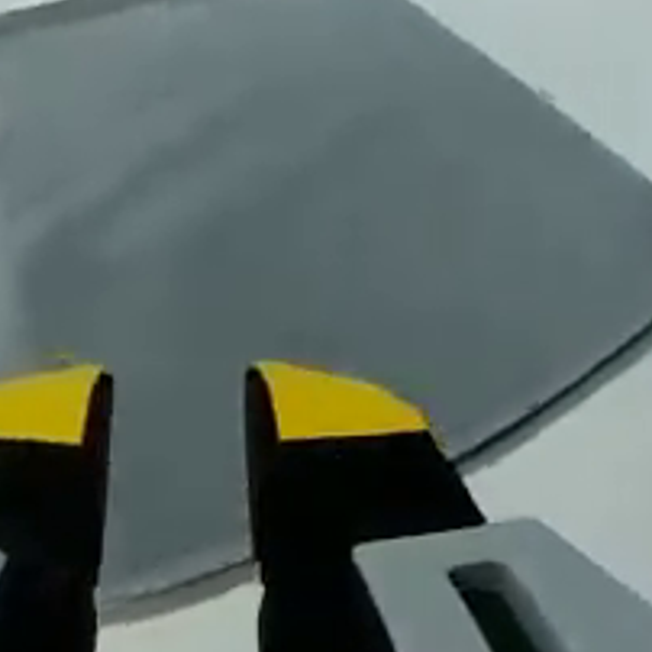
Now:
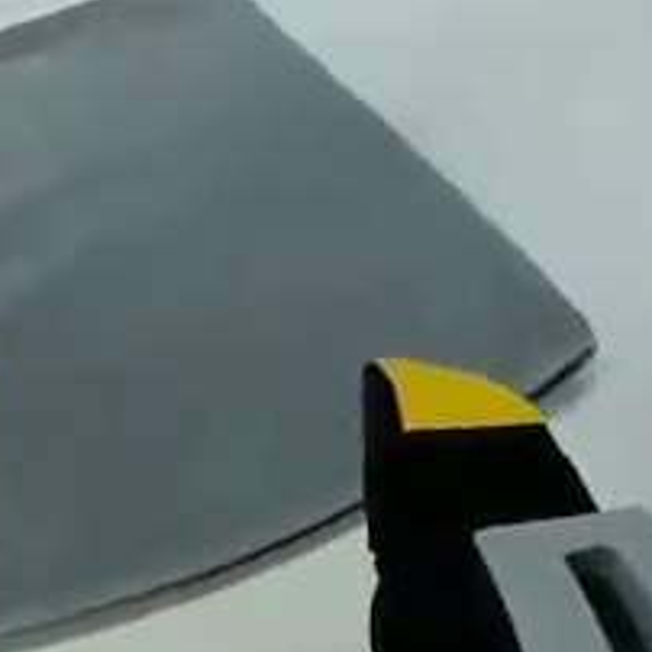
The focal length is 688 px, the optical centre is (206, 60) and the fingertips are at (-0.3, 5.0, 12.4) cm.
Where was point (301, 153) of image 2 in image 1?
[433, 98]
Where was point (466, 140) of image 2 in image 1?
[579, 92]
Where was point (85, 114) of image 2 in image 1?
[223, 57]
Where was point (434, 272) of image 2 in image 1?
[576, 199]
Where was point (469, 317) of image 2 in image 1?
[606, 243]
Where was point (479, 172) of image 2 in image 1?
[593, 119]
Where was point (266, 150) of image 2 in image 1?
[406, 91]
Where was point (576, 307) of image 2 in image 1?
out of view
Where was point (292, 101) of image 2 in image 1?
[417, 51]
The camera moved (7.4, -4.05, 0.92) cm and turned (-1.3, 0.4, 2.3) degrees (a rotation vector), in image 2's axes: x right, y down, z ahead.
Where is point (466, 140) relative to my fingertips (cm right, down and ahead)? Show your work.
In image 1: (579, 92)
Lens distortion: too large to triangulate
Depth by eye ≈ 34.2 cm
Right of the camera ≈ 13.7 cm
Down from the camera ≈ 4.2 cm
Offset = (right, down, depth) − fingertips = (13.7, 4.2, 34.2) − (-0.3, 5.0, 12.4) = (14.0, -0.8, 21.8) cm
Is that point where the fingertips would close? no
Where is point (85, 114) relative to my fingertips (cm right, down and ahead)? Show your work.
In image 1: (223, 57)
Lens distortion: small
Corrected for the turn = (223, 57) rotated by (1.3, -0.4, -2.3) degrees = (218, 41)
Disparity in x = 218 − 85 = 133 px
Pixels from centre = 218 − 206 = 12 px
Depth = (focal length × move right − pixels from centre × move ahead) / disparity = (688 × 7.4 − 12 × 0.92) / 133 = (5091.2 − 11.04) / 133 = 5080.16 / 133 = 38.2 cm
Right of the camera = (x − centre x) × depth / focal length = (85 − 206) × 38.2 / 688 = -6.7 cm
Down from the camera = (y − centre y) × depth / focal length = (114 − 60) × 38.2 / 688 = 3.0 cm
Offset = (right, down, depth) − fingertips = (-6.7, 3.0, 38.2) − (-0.3, 5.0, 12.4) = (-6.4, -2.0, 25.8) cm
Is that point where the fingertips would close? no
